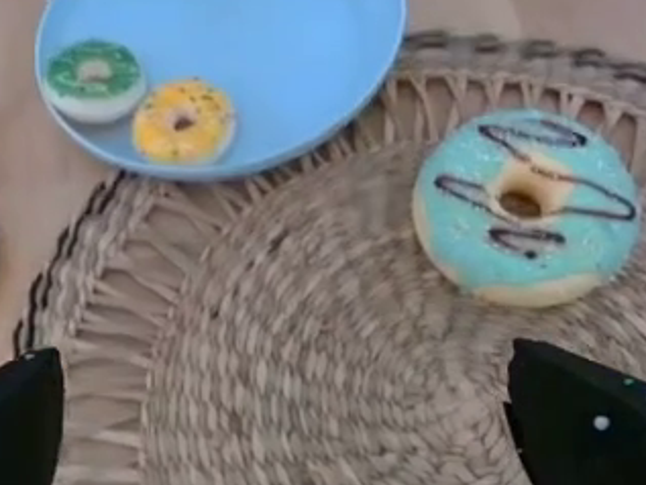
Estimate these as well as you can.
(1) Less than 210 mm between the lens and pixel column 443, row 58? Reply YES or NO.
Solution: NO
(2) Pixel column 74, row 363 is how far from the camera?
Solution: 26.6 cm.
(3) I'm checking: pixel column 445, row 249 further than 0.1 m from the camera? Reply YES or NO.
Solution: YES
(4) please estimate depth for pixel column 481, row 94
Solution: Looks like 31.8 cm.
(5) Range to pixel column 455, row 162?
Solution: Approximately 26.8 cm.
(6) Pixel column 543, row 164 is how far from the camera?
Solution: About 26.8 cm from the camera.
